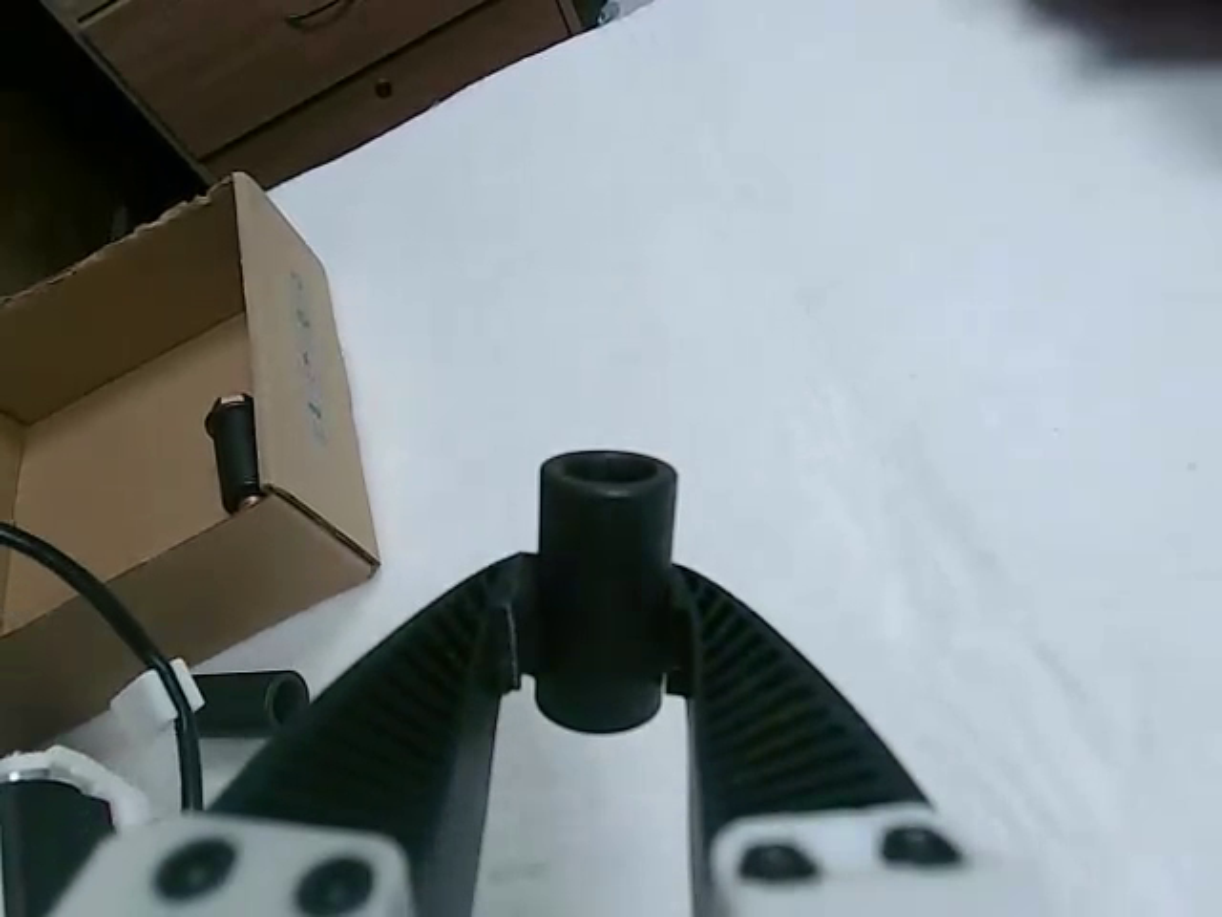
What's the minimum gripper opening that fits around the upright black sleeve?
2.1 cm
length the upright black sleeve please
4.3 cm
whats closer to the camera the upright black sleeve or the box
the upright black sleeve
